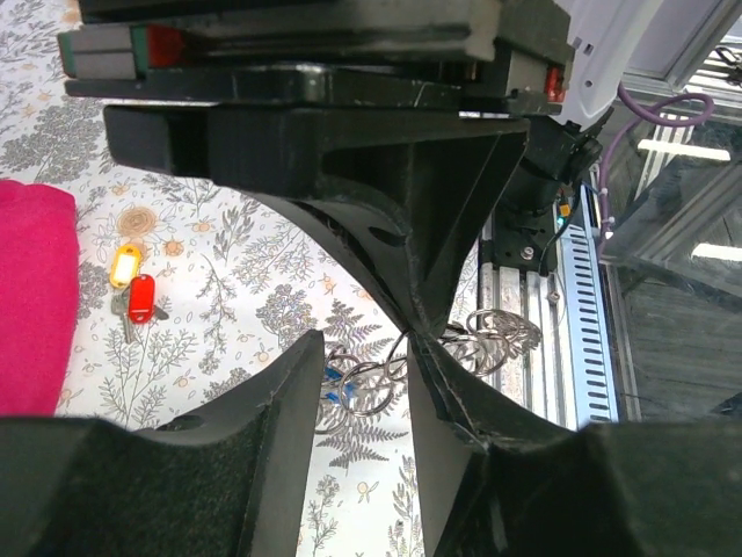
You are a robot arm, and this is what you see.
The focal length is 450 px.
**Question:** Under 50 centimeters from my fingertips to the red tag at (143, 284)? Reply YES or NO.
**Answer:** YES

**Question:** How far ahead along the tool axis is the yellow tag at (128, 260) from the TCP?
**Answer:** 22.2 centimeters

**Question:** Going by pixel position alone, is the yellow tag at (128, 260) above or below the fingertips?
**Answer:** Above

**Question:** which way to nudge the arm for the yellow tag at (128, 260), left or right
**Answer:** Left

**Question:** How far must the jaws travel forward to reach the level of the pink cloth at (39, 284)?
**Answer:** 18.1 centimeters

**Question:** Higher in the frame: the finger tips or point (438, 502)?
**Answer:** The finger tips

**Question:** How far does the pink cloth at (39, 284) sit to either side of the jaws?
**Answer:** Left 30.2 centimeters

